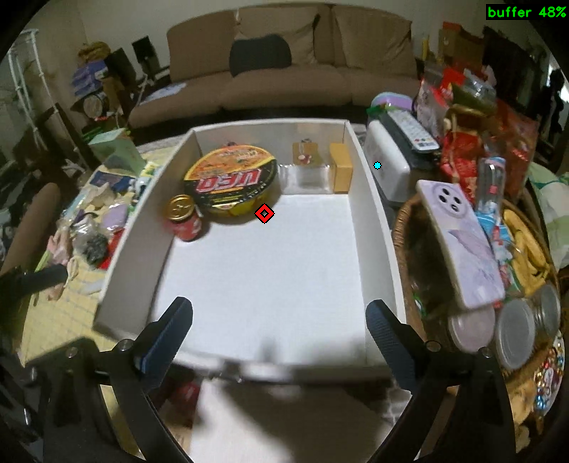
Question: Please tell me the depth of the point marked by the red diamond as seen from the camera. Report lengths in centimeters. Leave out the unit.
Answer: 37.0

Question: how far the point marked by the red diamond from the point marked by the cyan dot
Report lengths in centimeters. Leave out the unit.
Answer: 22.5

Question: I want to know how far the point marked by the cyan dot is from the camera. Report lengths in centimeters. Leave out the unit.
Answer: 36.3

